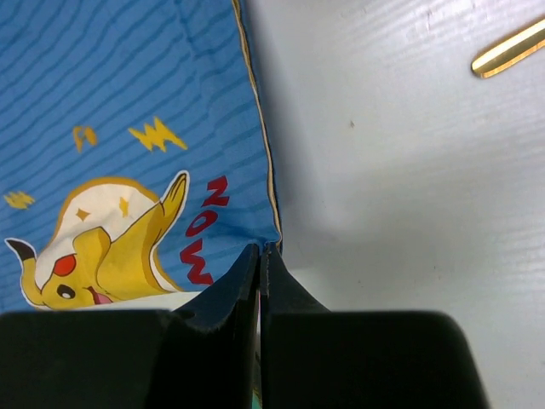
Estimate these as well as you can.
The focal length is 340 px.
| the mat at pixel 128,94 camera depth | 22.4 cm |
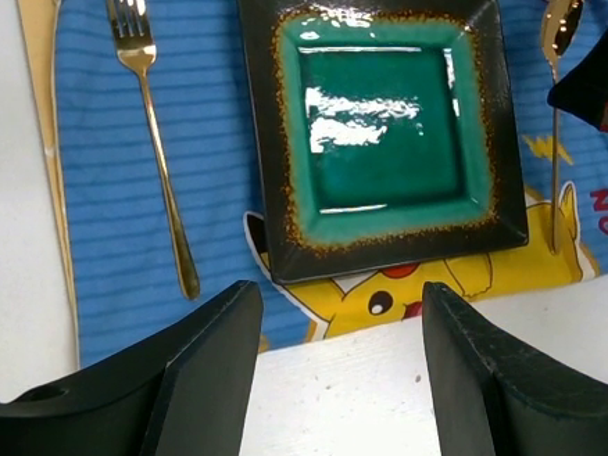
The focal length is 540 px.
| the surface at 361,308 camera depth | 37.6 cm |
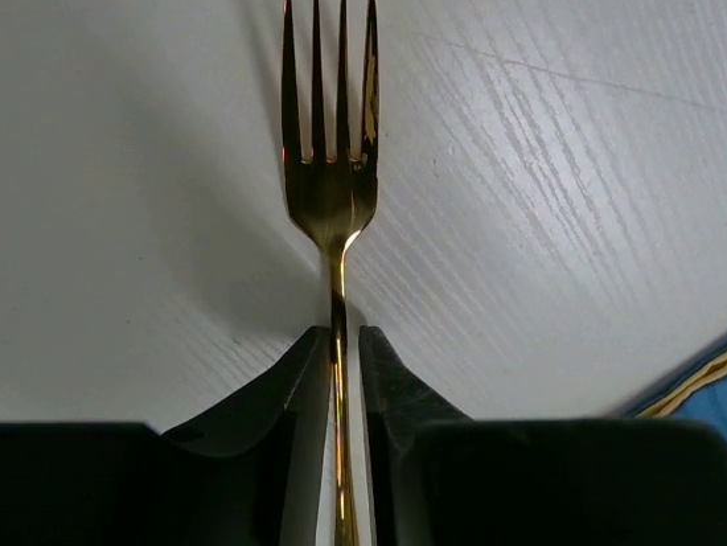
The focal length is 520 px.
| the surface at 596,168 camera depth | 14.2 cm |
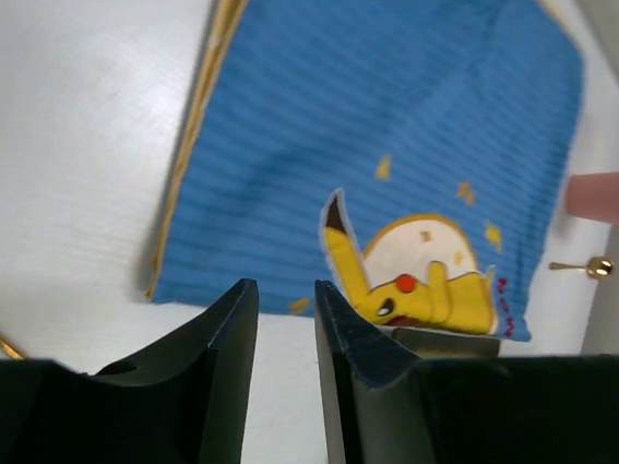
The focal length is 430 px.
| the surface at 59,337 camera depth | 21.1 cm |
